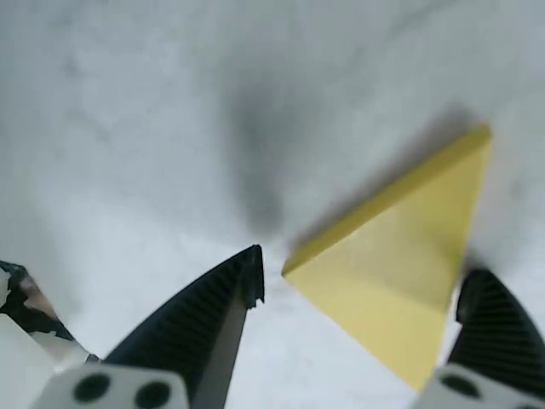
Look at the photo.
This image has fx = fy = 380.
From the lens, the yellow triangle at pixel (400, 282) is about 11.2 cm away.
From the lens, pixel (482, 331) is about 9.0 cm away.
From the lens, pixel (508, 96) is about 8.4 cm away.
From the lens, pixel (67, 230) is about 14.6 cm away.
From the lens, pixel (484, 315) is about 9.4 cm away.
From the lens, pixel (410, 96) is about 8.9 cm away.
